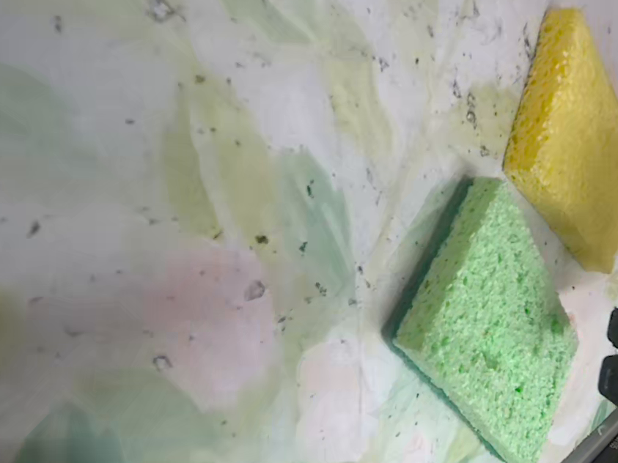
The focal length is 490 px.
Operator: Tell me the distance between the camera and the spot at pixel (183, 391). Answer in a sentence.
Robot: The depth of the spot at pixel (183, 391) is 12.4 cm.
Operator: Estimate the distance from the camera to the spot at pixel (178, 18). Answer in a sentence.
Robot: In this image, the depth of the spot at pixel (178, 18) is roughly 11.8 cm.
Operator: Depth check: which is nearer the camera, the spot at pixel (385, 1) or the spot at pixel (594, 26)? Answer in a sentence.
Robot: Of the spot at pixel (385, 1) and the spot at pixel (594, 26), the camera is closer to the spot at pixel (385, 1).
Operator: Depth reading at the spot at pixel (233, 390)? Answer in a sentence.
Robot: The depth of the spot at pixel (233, 390) is 13.2 cm.
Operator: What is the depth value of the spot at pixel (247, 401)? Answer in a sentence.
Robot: The estimated depth of the spot at pixel (247, 401) from the camera is 13.4 cm.
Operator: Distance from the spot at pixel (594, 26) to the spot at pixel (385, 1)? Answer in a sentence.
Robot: The actual distance between the spot at pixel (385, 1) and the spot at pixel (594, 26) is close to 16.9 cm.
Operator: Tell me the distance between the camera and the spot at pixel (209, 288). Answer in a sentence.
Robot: The camera sees the spot at pixel (209, 288) at a depth of 12.6 cm.
